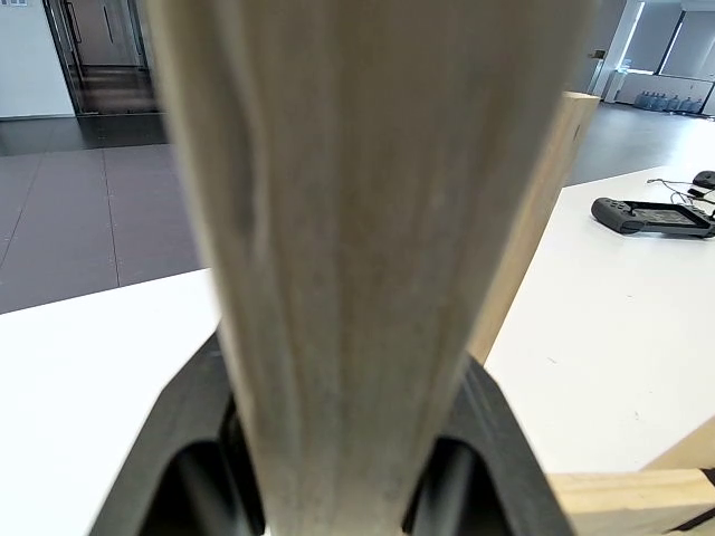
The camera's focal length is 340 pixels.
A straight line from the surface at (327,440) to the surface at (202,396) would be 2.4 cm long.
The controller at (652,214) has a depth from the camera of 63.1 cm.
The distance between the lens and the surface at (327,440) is 5.7 cm.
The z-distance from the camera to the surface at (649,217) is 61.7 cm.
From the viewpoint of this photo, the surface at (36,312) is 34.7 cm away.
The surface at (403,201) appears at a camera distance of 4.6 cm.
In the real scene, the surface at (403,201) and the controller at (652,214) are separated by 81.4 cm, point to point.
